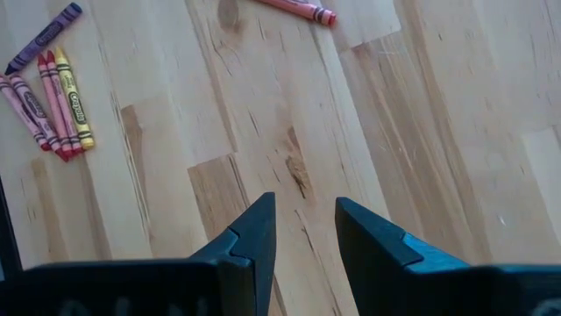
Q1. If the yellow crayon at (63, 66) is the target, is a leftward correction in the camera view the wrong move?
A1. no

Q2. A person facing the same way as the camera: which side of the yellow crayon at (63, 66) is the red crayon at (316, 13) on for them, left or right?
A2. right

